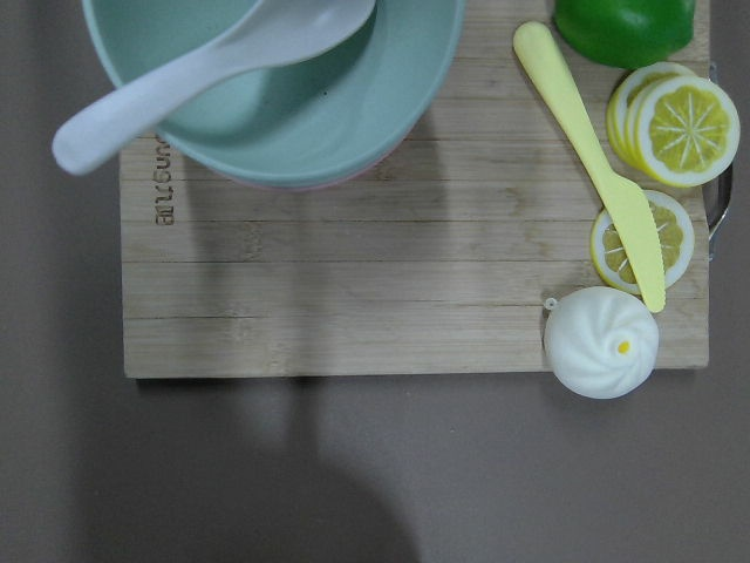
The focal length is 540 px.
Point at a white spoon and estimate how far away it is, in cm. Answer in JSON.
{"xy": [279, 32], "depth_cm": 22.5}
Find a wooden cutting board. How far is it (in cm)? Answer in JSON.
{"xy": [417, 266], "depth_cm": 30.3}
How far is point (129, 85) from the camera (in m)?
0.19
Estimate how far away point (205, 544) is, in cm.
31.6
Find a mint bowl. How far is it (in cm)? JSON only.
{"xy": [308, 123], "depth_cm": 24.4}
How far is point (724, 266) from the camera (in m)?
0.32
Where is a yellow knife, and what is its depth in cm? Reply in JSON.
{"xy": [624, 198], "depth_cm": 29.8}
